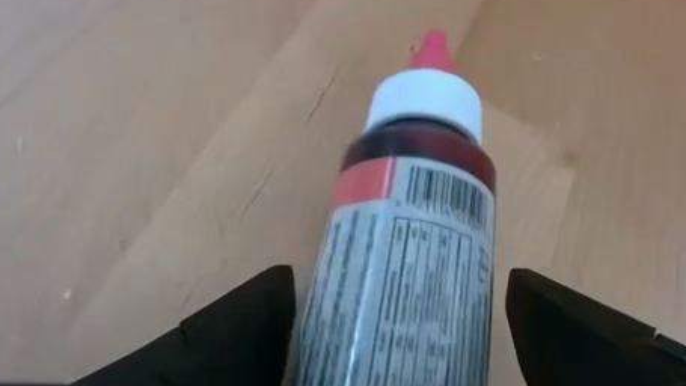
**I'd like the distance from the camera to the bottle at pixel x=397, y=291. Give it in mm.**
About 78 mm.

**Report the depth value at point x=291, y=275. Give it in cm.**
Estimated at 10.2 cm.

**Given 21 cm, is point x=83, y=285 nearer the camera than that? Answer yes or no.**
Yes

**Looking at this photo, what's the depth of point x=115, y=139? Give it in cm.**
The camera is 10.6 cm from point x=115, y=139.

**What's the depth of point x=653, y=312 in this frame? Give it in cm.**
Close to 11.2 cm.

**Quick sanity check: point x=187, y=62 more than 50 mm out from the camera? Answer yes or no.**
Yes

